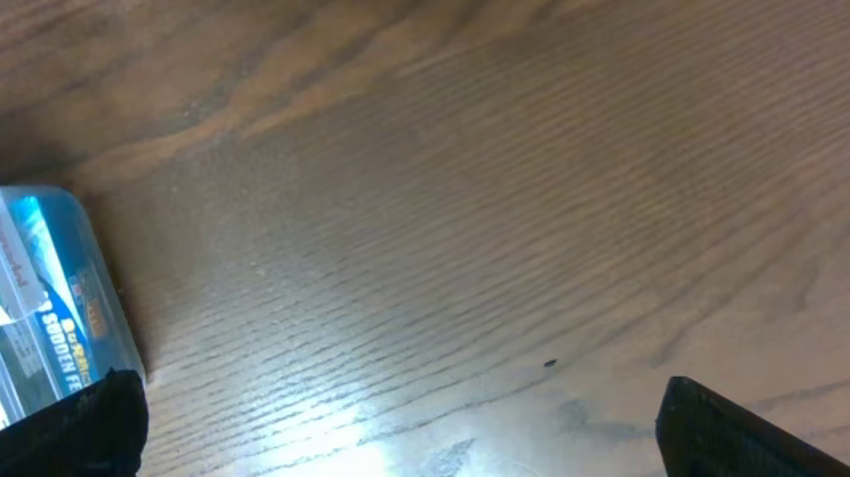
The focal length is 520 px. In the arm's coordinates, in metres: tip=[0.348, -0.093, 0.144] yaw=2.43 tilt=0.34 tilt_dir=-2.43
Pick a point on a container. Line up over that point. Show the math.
Container: at (13, 334)
Going straight down, the gripper lands at: (385, 267)
Offset right in the image ≈ -0.142 m
Offset up in the image ≈ -0.017 m
Image right, in the arm's axes = (cos(yaw), sin(yaw)) = (cos(2.43), sin(2.43)) = (-0.757, 0.653)
Image up, in the arm's axes = (-sin(yaw), cos(yaw)) = (-0.653, -0.757)
Move = offset right × image right + offset up × image up = -0.142 × (-0.757, 0.653) + (-0.017) × (-0.653, -0.757) = (0.119, -0.080) m
New position = tip + move = (0.348, -0.093) + (0.119, -0.080) = (0.467, -0.173) m
Length of the move = √(0.119² + (-0.080)²) = 0.143 m
Already lined up (within 0.02 m)? 0.143 ≥ 0.02, so no
